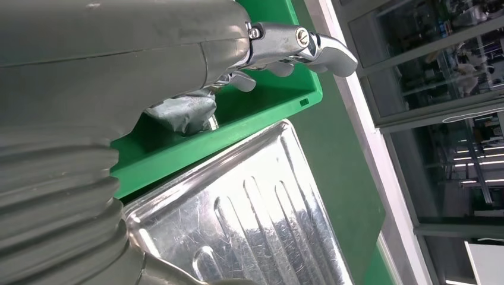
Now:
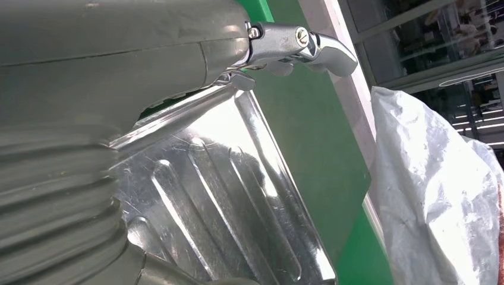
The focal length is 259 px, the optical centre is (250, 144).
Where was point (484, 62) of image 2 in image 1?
[485, 101]
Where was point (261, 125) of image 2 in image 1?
[300, 162]
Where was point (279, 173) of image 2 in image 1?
[314, 208]
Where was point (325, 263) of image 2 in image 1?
out of view
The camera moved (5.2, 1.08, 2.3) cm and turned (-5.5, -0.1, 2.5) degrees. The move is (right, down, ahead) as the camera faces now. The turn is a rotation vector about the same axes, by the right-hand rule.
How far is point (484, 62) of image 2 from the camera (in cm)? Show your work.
In image 1: (485, 101)
Lens distortion: small
Corrected for the turn = (485, 101) rotated by (5.5, 0.1, -2.5) degrees = (489, 64)
Shift in x = 489 - 484 = 5 px, too small to triangulate
Depth by eye: about 223.0 cm
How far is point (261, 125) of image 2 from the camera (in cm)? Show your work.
In image 1: (300, 162)
Lens distortion: small
Corrected for the turn = (300, 162) rotated by (5.5, 0.1, -2.5) degrees = (301, 135)
Shift in x = 301 - 261 = 40 px
Pixels from centre = 301 - 250 = 51 px
Depth = (focal length * move right - pixels from centre * move ahead) / shift = (259 * 5.2 - 51 * 2.3) / 40 = (1346.8 - 117.3) / 40 = 1229.5 / 40 = 30.7 cm
